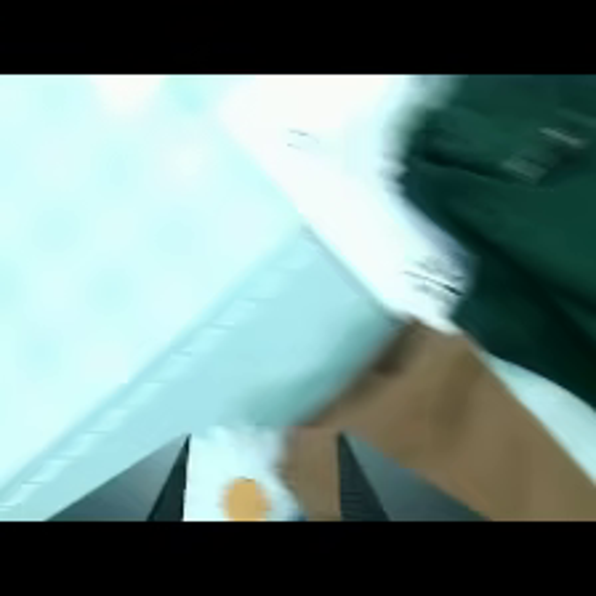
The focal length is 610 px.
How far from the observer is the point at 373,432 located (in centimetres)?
46.7

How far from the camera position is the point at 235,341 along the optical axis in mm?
504

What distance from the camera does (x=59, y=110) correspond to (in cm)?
55.6

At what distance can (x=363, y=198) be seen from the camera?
505mm

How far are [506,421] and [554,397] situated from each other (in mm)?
40

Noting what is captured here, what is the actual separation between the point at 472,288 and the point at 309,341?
0.437ft

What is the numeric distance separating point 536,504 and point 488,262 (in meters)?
0.18

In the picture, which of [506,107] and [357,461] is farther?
[506,107]

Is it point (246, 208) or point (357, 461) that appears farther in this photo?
point (246, 208)

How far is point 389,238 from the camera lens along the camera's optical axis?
1.627ft

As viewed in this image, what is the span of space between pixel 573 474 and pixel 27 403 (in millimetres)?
439

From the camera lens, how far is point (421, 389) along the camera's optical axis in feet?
1.51

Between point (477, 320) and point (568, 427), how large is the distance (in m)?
0.10

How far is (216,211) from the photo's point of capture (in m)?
0.52

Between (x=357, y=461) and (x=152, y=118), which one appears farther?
(x=152, y=118)

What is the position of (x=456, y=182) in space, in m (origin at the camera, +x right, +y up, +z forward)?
(0.156, 0.118, 0.483)

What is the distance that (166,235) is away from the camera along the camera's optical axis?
0.53 meters

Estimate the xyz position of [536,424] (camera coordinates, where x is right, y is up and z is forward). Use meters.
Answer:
(0.206, -0.069, 0.454)

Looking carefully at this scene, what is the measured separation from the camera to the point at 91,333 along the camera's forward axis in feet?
1.73

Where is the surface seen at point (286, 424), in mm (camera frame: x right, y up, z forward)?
(22, -75, 487)

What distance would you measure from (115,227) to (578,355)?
15.29 inches
